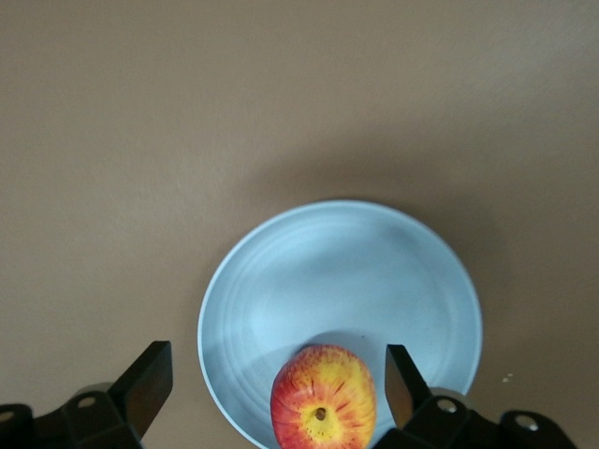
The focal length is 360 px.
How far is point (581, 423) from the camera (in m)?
0.29
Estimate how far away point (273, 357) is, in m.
0.28
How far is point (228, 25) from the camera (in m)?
0.25
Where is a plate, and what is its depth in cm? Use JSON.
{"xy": [346, 271], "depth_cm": 27.0}
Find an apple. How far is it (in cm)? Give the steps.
Position in the image: (324, 396)
Opposite edges: (270, 396), (376, 396)
Size in the image = 376 - 270 = 106 px
True size: about 6.9 cm
Depth = focal length * true size / size in the image = 360 * 6.9 / 106 = 23.4 cm
